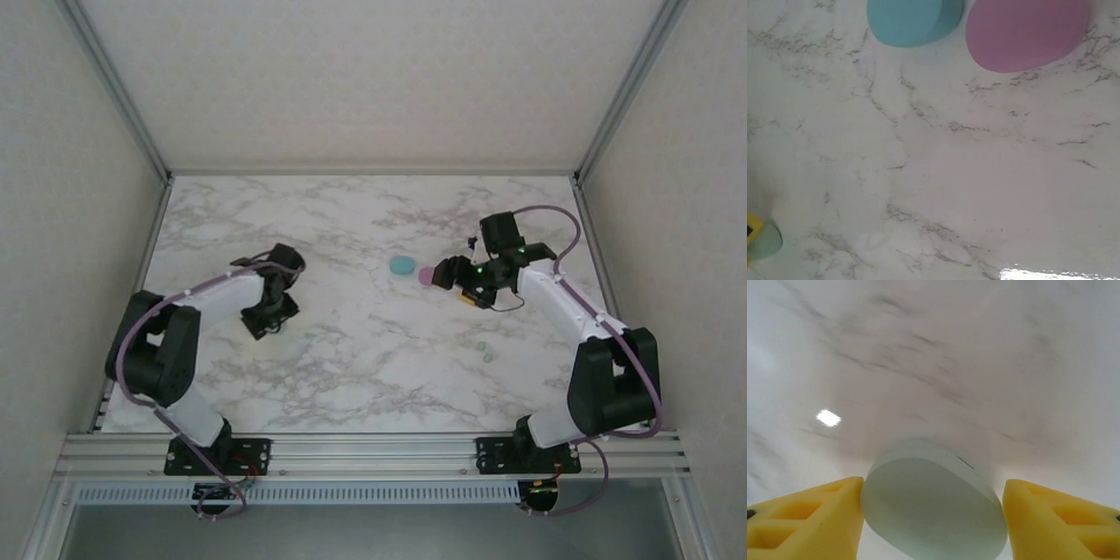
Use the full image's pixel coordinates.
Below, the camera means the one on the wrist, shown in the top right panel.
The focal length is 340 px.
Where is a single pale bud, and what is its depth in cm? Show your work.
Position in the image: (764, 240)
Opposite edges: (754, 260), (777, 228)
Apparent span = sqrt((777 - 754)^2 + (260 - 228)^2) = 39 px
Actual span ≈ 4.2 cm
Distance = focal length * actual span / apparent span = 340 * 4.2 / 39 = 36.6 cm
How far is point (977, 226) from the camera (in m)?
0.23
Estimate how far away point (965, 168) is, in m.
0.22
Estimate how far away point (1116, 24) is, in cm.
15.8
